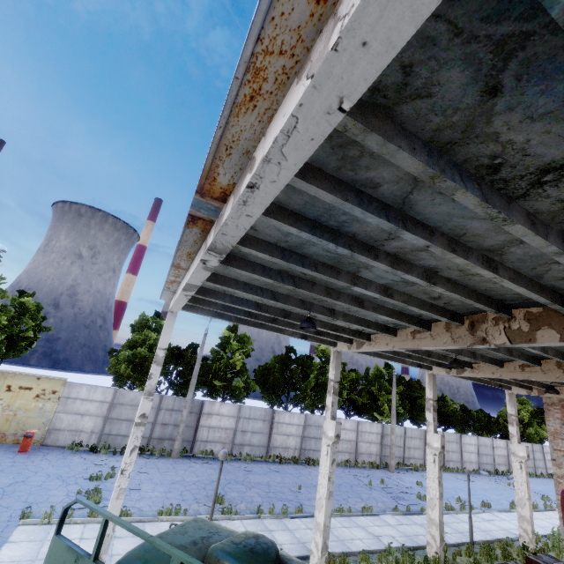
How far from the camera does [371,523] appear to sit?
565 inches

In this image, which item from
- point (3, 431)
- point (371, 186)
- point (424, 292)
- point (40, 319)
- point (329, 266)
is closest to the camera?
point (371, 186)

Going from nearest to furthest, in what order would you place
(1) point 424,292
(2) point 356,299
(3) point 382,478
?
(1) point 424,292, (2) point 356,299, (3) point 382,478

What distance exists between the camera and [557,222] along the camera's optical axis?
11.5ft

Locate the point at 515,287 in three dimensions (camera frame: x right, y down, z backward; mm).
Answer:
(4090, 100, -4930)

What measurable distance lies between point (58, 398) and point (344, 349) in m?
18.5

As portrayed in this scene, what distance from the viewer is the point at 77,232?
259ft

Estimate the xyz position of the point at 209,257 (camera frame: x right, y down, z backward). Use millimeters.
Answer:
(-1158, -386, -4492)

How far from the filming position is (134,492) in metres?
13.3

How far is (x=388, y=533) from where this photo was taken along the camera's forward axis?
44.3 feet

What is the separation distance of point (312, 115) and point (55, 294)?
90.8 meters

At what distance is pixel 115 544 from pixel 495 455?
4239 centimetres

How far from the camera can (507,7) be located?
1.71m

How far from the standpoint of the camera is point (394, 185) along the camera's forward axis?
3.45 meters

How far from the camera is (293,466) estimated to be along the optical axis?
22031 mm

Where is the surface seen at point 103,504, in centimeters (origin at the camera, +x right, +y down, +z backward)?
(-741, 923, -1170)

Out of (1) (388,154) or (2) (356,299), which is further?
(2) (356,299)

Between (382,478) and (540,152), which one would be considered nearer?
(540,152)

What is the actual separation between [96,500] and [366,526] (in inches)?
490

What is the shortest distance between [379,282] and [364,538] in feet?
43.6

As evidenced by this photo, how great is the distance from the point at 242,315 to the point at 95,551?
7.01 metres

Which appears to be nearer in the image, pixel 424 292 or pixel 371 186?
pixel 371 186

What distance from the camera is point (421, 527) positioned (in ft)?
49.1
